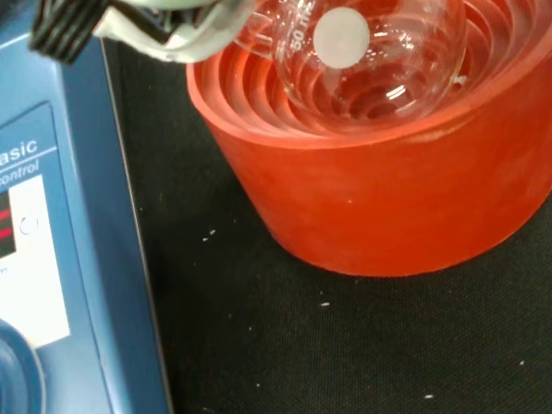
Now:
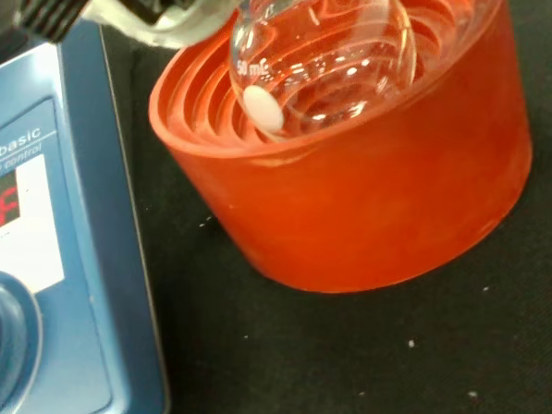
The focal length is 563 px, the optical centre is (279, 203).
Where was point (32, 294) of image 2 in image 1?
[33, 349]
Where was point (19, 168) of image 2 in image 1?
[13, 190]
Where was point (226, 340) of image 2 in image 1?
[238, 385]
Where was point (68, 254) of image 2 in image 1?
[74, 304]
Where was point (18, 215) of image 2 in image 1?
[13, 249]
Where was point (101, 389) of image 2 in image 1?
out of view
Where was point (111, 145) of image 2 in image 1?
[113, 156]
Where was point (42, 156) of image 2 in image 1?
[39, 178]
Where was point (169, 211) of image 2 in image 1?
[168, 217]
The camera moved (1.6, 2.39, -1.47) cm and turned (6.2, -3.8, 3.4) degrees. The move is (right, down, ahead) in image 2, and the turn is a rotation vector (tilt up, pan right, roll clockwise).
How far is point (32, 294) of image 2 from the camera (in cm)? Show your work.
In image 1: (33, 349)
Lens distortion: small
Without the rotation = (33, 349) rotated by (-6.2, 3.8, -3.4) degrees = (79, 425)
Parallax in y = 425 − 294 = 131 px
Pixels from centre = 425 − 203 = 222 px
Depth = (focal length × move down − pixels from centre × move ahead) ÷ parallax = (563 × 2.39 − 222 × (-1.47)) ÷ 131 = (1345.57 − (-326.34)) ÷ 131 = 1671.91 ÷ 131 = 12.8 cm
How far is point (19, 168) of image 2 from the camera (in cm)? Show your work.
In image 1: (13, 190)
Lens distortion: small
Without the rotation = (13, 190) rotated by (-6.2, 3.8, -3.4) degrees = (58, 265)
Parallax in y = 265 − 168 = 97 px
Pixels from centre = 265 − 203 = 62 px
Depth = (focal length × move down − pixels from centre × move ahead) ÷ parallax = (563 × 2.39 − 62 × (-1.47)) ÷ 97 = (1345.57 − (-91.14)) ÷ 97 = 1436.71 ÷ 97 = 14.8 cm
